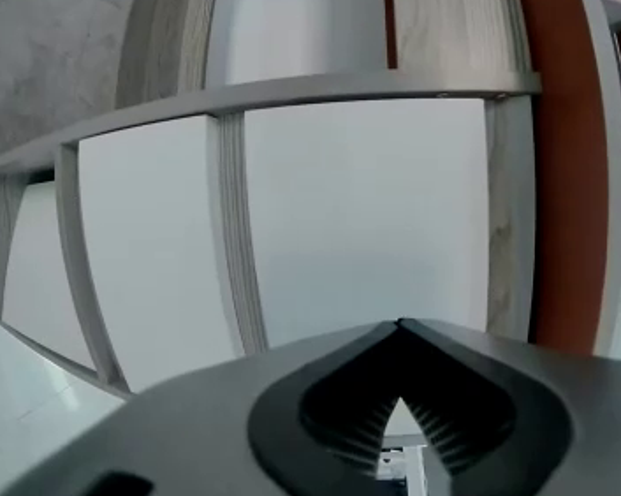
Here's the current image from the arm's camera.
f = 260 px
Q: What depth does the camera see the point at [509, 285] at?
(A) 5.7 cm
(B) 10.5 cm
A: (B)
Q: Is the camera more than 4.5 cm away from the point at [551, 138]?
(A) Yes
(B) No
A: (A)
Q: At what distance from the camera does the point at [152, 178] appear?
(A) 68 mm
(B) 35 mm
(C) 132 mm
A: (C)
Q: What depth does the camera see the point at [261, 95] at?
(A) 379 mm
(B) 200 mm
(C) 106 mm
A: (C)
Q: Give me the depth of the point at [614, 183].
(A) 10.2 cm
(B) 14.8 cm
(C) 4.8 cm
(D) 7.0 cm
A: (C)
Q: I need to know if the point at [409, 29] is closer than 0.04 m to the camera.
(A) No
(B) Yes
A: (A)
